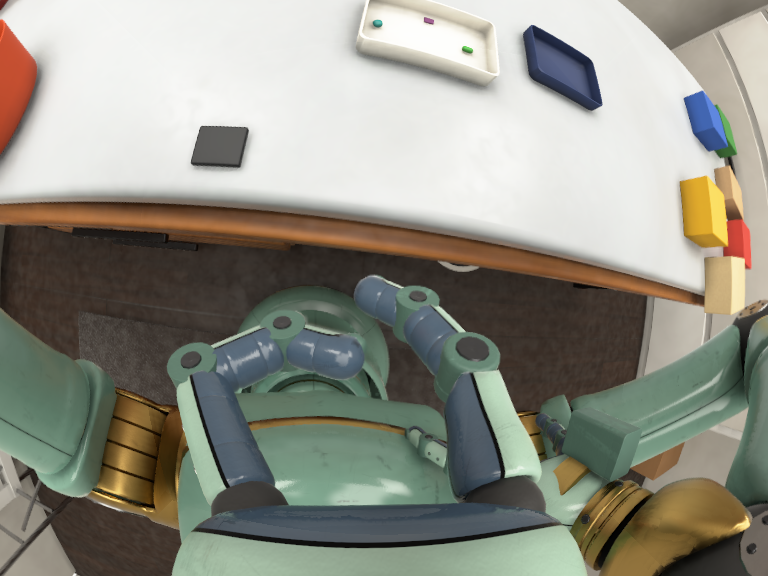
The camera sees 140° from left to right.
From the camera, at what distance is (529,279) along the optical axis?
120.4 cm

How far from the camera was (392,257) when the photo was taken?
1.069 m

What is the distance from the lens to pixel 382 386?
1.854 ft

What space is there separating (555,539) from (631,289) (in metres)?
0.594

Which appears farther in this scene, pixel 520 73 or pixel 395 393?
pixel 395 393

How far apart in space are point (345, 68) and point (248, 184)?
0.158 m

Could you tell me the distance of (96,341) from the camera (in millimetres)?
809

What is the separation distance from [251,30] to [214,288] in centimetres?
85.5

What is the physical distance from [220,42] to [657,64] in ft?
3.119

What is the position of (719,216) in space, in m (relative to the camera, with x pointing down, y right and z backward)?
(-0.146, 0.684, -0.363)

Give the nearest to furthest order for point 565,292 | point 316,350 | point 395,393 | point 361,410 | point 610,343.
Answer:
point 316,350, point 361,410, point 395,393, point 565,292, point 610,343

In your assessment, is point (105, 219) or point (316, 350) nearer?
point (316, 350)

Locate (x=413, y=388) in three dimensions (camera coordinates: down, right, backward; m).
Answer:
(0.361, 0.106, -1.087)

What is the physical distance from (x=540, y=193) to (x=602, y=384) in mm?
1563

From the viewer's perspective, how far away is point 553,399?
0.235 metres

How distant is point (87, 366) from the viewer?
144 millimetres

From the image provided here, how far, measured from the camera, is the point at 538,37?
0.320 metres

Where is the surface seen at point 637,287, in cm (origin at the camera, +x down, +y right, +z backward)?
(-0.1, 46.3, -44.3)

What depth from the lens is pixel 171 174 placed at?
0.235 meters

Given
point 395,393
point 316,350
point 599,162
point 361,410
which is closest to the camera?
point 316,350

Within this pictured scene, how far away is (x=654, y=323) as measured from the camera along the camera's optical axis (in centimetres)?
133.7

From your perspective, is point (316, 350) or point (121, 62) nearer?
point (316, 350)

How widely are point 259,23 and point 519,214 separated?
1.207 feet
